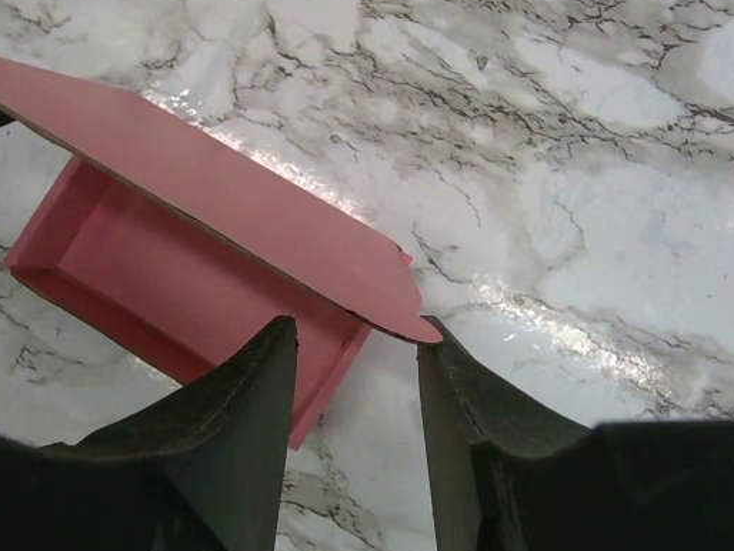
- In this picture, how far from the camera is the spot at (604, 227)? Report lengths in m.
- 0.226 metres
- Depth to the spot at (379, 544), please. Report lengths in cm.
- 22.2 centimetres
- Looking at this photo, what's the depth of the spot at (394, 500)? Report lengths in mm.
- 223 millimetres
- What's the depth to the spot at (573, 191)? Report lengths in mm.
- 227 millimetres
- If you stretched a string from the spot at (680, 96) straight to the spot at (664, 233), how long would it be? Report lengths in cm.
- 5.9 centimetres
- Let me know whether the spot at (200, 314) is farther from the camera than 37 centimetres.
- No
